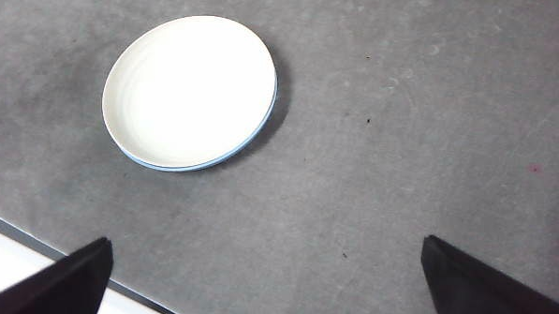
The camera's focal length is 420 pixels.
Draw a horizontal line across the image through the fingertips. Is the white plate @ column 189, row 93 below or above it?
In the image, the white plate @ column 189, row 93 is above the fingertips.
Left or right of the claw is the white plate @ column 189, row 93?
Should be left.
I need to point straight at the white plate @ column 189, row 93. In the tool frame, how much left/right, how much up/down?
You'd move 9.2 cm to the left and 4.8 cm down.
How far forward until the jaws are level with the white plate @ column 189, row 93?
38.9 cm from the fingertips.
